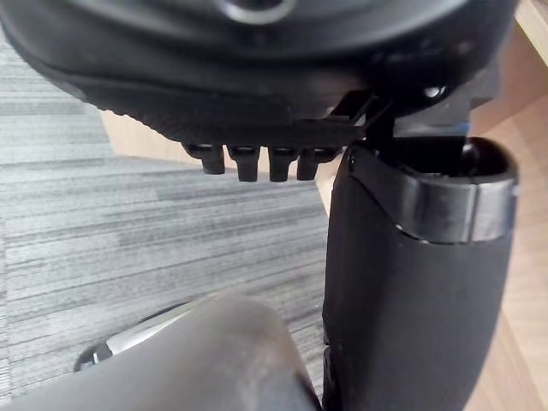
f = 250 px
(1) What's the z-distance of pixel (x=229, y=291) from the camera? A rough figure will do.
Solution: About 51 cm.
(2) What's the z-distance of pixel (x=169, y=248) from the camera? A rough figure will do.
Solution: About 50 cm.
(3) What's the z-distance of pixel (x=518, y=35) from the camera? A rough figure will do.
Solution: About 28 cm.
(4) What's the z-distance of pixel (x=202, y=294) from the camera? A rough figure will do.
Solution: About 49 cm.
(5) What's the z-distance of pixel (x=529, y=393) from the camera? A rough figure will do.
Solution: About 60 cm.
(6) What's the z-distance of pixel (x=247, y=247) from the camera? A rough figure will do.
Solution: About 55 cm.
